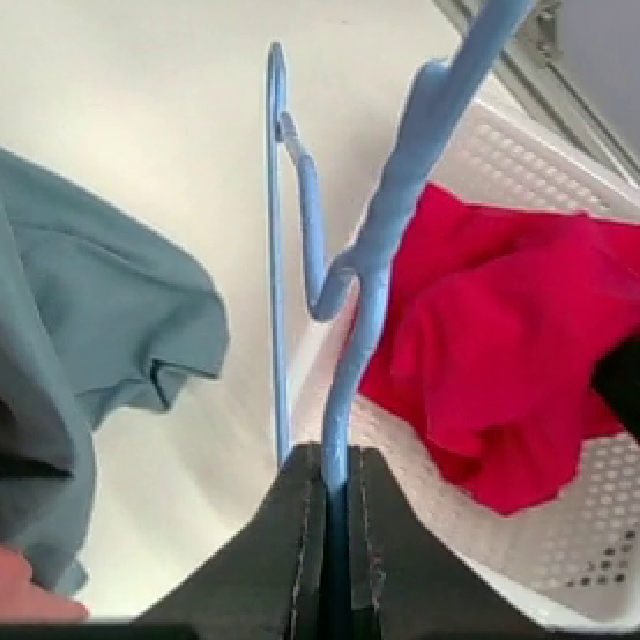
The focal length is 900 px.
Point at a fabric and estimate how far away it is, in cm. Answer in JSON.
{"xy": [507, 306], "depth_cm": 57.0}
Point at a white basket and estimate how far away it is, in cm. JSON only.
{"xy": [574, 560], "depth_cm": 63.6}
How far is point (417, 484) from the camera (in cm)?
63.8
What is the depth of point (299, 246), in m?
0.682
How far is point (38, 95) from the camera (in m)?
0.649
